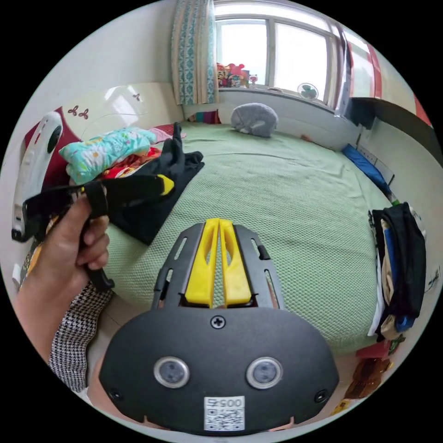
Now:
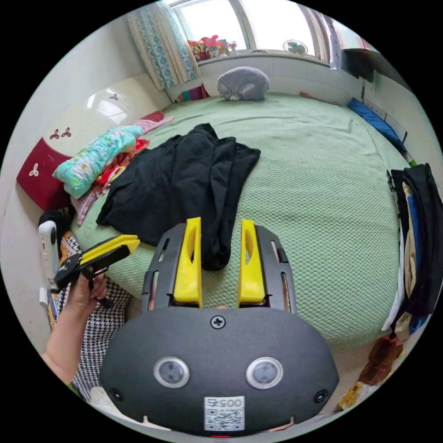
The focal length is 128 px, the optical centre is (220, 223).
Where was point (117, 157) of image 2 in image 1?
[129, 157]
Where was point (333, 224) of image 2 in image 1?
[323, 249]
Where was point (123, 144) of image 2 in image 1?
[139, 146]
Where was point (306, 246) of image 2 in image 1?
[303, 264]
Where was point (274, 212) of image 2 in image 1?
[279, 237]
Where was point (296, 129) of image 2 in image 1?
[296, 171]
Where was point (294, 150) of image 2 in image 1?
[294, 189]
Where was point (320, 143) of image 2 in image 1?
[316, 185]
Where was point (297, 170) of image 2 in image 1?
[296, 206]
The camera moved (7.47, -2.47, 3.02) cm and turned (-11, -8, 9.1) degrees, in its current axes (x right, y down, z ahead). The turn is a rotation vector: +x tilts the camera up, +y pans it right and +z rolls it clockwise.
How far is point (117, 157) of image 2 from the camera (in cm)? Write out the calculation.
Match in image 1: (129, 157)
Lens distortion: too large to triangulate
Estimated depth ≈ 49.9 cm
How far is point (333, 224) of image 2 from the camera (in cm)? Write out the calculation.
Match in image 1: (323, 249)
Lens distortion: too large to triangulate
Estimated depth ≈ 18.7 cm
